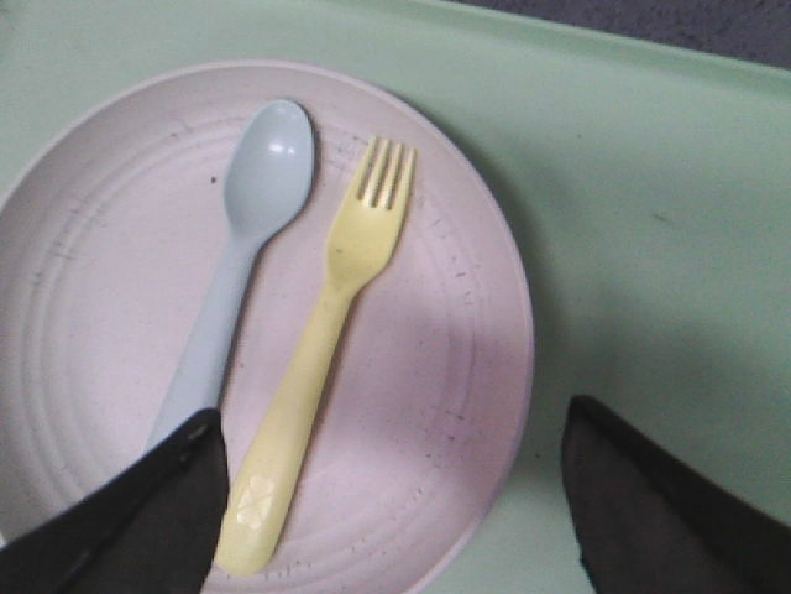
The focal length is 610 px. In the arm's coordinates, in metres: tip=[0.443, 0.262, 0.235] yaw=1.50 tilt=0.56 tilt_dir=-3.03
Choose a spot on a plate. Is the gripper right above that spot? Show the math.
Plate: at (114, 217)
Where the gripper would land: (438, 425)
Error right in the image ≈ -0.121 m
Error up in the image ≈ 0.081 m
Image right, in the arm's axes = (cos(yaw), sin(yaw)) = (cos(1.50), sin(1.50)) = (0.071, 0.997)
Image up, in the arm's axes = (-sin(yaw), cos(yaw)) = (-0.997, 0.071)
Move = error right · image right + error up · image up = -0.121 · (0.071, 0.997) + 0.081 · (-0.997, 0.071) = (-0.089, -0.115) m
New position = tip + move = (0.443, 0.262) + (-0.089, -0.115) = (0.354, 0.147) m
Length of the move = √((-0.089)² + (-0.115)²) = 0.145 m
Lined up (within 0.02 m)? 0.145 ≥ 0.02, so no
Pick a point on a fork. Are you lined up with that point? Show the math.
Fork: at (368, 219)
Where the gripper would land: (438, 425)
Error right in the image ≈ -0.023 m
Error up in the image ≈ 0.075 m
Image right, in the arm's axes = (cos(yaw), sin(yaw)) = (cos(1.50), sin(1.50)) = (0.071, 0.997)
Image up, in the arm's axes = (-sin(yaw), cos(yaw)) = (-0.997, 0.071)
Move = error right · image right + error up · image up = -0.023 · (0.071, 0.997) + 0.075 · (-0.997, 0.071) = (-0.076, -0.018) m
New position = tip + move = (0.443, 0.262) + (-0.076, -0.018) = (0.367, 0.244) m
Length of the move = √((-0.076)² + (-0.018)²) = 0.078 m
Lined up (within 0.02 m)? 0.078 ≥ 0.02, so no
